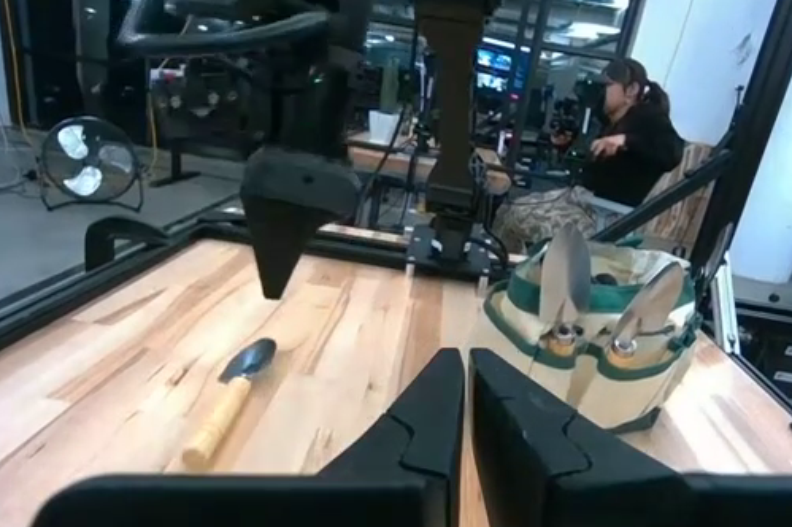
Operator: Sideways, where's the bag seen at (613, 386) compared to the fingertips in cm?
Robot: 12.6 to the right
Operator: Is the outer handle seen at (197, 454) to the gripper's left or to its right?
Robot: left
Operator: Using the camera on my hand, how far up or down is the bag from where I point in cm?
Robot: 13.7 down
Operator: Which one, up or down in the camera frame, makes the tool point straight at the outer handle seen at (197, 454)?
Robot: down
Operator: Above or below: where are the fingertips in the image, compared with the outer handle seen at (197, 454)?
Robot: above
